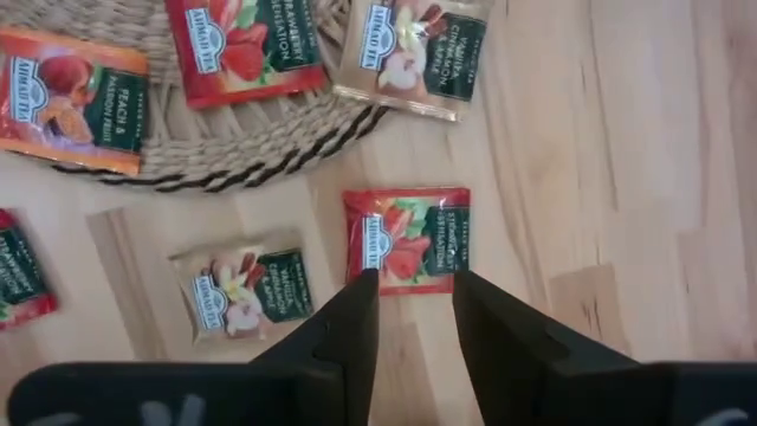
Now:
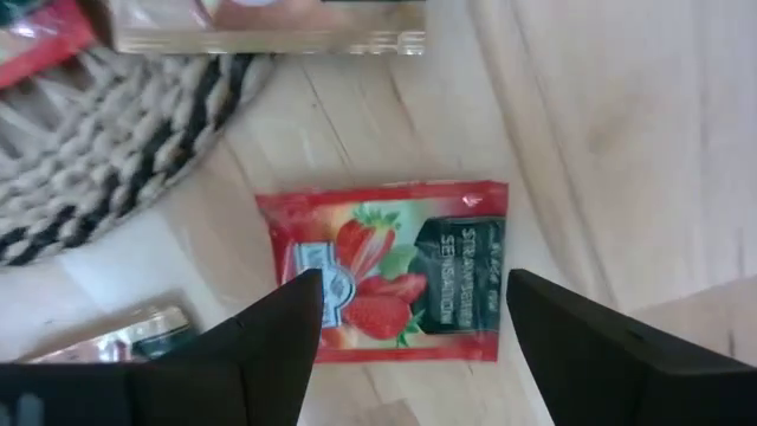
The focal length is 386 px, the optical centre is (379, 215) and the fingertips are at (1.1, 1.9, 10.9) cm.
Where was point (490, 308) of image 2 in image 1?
[463, 259]
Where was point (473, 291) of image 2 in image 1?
[454, 249]
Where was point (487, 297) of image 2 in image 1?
[462, 253]
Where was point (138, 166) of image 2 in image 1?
[310, 148]
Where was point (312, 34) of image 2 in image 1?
[421, 105]
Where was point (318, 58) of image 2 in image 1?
[417, 116]
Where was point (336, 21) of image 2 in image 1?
[432, 102]
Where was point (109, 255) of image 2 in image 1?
[267, 196]
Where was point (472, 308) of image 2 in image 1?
[453, 259]
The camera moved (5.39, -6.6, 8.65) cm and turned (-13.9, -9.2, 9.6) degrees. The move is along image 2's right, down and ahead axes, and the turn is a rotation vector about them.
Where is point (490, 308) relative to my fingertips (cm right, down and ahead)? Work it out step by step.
Match in image 1: (463, 259)
Lens distortion: small
Corrected for the turn = (463, 259) rotated by (13.9, 9.2, -9.6) degrees = (530, 144)
Parallax in y = 144 − 308 = -164 px
Pixels from centre = 144 − 215 = -71 px
Depth = (focal length × move down − pixels from centre × move ahead) / parallax = (386 × (-6.6) − (-71) × 8.65) / (-164) = (-2547.6 − (-614.15)) / (-164) = -1933.45 / (-164) = 11.8 cm
Right of the camera = (x − centre x) × depth / focal length = (490 − 379) × 11.8 / 386 = 3.4 cm
Down from the camera = (y − centre y) × depth / focal length = (308 − 215) × 11.8 / 386 = 2.8 cm
Offset = (right, down, depth) − fingertips = (3.4, 2.8, 11.8) − (1.1, 1.9, 10.9) = (2.3, 0.9, 0.9) cm
Would closing now pinch that exact spot? maybe
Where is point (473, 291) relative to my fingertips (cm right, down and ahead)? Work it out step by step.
Match in image 1: (454, 249)
Lens distortion: small
Corrected for the turn = (454, 249) rotated by (13.9, 9.2, -9.6) degrees = (519, 135)
Parallax in y = 135 − 291 = -156 px
Pixels from centre = 135 − 215 = -80 px
Depth = (focal length × move down − pixels from centre × move ahead) / parallax = (386 × (-6.6) − (-80) × 8.65) / (-156) = (-2547.6 − (-692)) / (-156) = -1855.6 / (-156) = 11.9 cm
Right of the camera = (x − centre x) × depth / focal length = (473 − 379) × 11.9 / 386 = 2.9 cm
Down from the camera = (y − centre y) × depth / focal length = (291 − 215) × 11.9 / 386 = 2.3 cm
Offset = (right, down, depth) − fingertips = (2.9, 2.3, 11.9) − (1.1, 1.9, 10.9) = (1.8, 0.4, 1.0) cm
Would closing now pinch that exact spot? maybe
